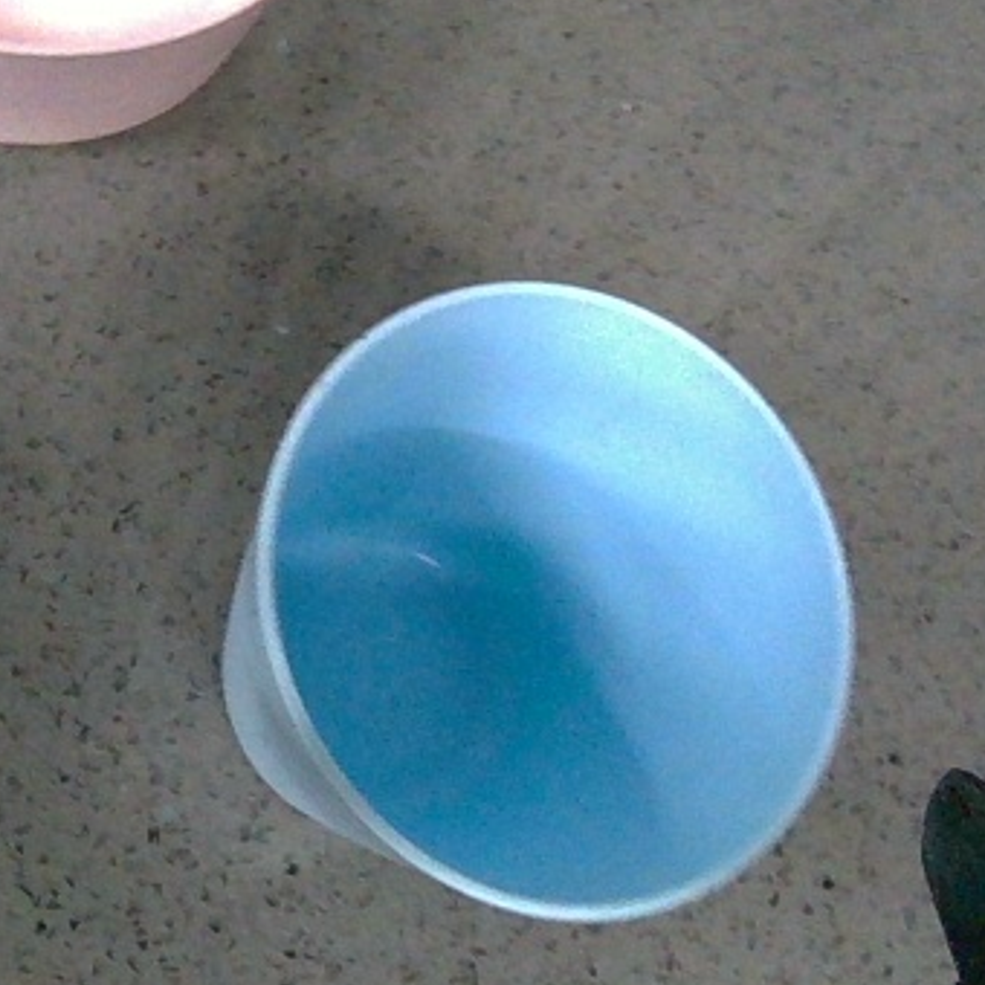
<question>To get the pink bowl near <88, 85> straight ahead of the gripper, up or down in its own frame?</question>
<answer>Up.</answer>
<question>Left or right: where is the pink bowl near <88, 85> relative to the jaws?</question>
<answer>Left.</answer>
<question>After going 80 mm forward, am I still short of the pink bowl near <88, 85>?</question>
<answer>Yes.</answer>
